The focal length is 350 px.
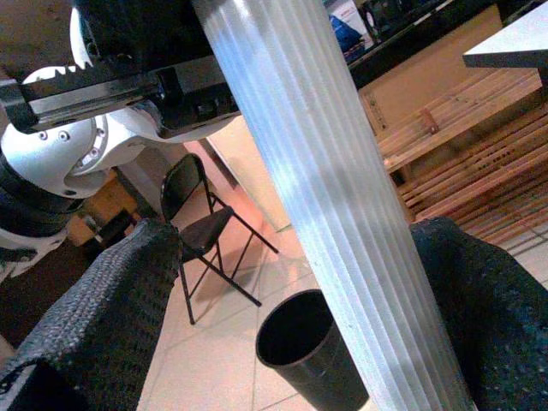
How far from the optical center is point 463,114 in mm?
864

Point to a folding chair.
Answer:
(201, 230)

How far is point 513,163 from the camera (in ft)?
2.893

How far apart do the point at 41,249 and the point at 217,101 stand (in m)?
0.198

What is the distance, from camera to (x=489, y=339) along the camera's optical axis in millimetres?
62

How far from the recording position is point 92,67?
3.78 inches

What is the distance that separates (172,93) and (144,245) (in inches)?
1.75

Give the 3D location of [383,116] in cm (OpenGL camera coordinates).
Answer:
(32.4, 24.9, -100.8)

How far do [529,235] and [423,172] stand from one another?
331 millimetres

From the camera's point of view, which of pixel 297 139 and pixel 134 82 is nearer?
pixel 297 139

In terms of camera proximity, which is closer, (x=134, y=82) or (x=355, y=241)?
(x=355, y=241)

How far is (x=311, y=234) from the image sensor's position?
0.073 metres

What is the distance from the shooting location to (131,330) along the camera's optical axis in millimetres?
67

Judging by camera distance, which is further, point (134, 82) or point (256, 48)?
point (134, 82)

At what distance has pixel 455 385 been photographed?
0.233 feet

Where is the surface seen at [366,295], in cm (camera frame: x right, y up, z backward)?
(1.9, -1.9, -7.0)

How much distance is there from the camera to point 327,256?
0.071 meters
